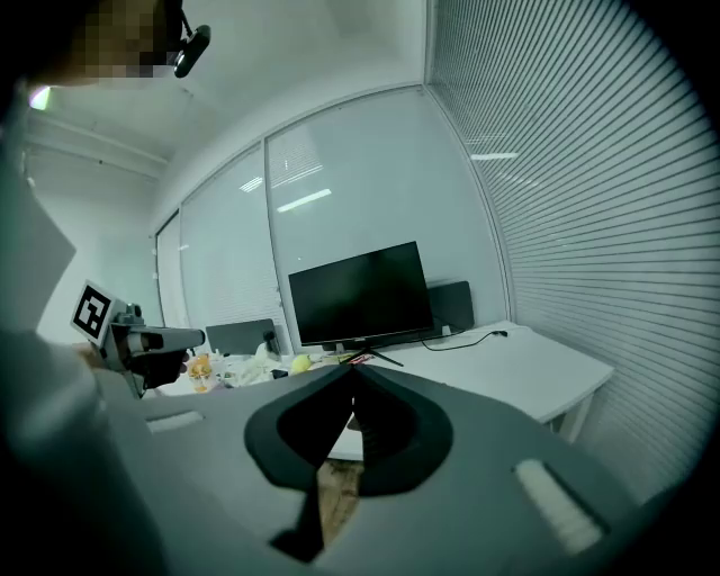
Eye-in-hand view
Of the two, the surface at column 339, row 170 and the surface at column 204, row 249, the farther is the surface at column 204, row 249.
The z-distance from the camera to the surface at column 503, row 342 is 51.7 centimetres.
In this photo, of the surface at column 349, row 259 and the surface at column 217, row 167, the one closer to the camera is the surface at column 349, row 259.
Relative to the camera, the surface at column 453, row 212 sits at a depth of 73.7 centimetres.
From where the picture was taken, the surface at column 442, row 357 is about 57.9 centimetres away.
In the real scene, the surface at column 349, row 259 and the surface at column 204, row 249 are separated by 131.9 centimetres, point to point.
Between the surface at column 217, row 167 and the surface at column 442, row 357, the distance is 203.9 centimetres.
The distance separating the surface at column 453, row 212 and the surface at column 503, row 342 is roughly 62.4 centimetres.
